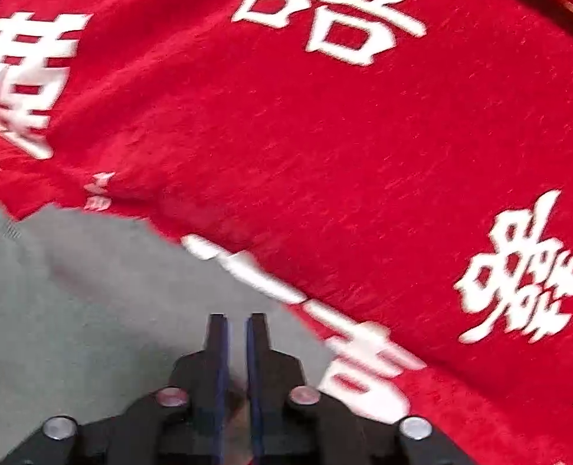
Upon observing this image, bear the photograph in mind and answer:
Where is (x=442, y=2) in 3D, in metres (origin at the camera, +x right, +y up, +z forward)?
(0.206, 0.282, 0.357)

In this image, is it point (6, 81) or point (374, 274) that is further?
point (6, 81)

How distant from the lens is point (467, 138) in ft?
1.25

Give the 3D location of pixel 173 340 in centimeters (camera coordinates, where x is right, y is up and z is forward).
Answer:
(-10.6, -10.4, 32.3)

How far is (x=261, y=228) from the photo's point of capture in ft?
1.39

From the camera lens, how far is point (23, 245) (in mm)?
350

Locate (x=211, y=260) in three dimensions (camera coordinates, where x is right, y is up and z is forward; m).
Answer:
(-0.098, -0.037, 0.471)

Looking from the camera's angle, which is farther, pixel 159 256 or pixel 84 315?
pixel 159 256

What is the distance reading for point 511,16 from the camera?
0.34m

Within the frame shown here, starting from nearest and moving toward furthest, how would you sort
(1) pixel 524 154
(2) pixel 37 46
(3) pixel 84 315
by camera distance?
1. (3) pixel 84 315
2. (1) pixel 524 154
3. (2) pixel 37 46

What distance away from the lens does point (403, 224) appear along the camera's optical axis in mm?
393

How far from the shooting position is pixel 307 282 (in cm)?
43.5

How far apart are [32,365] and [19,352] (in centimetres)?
2.0

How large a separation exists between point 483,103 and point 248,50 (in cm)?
29.7

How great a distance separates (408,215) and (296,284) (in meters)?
0.16

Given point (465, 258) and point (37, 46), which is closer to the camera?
point (465, 258)

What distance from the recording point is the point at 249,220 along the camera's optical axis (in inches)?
16.74

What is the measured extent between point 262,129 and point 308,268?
0.17 meters

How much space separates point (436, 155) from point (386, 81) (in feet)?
0.34

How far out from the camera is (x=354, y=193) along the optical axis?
0.40 m

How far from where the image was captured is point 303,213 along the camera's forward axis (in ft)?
1.34

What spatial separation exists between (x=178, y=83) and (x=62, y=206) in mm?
264

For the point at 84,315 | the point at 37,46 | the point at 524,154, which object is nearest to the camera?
the point at 84,315
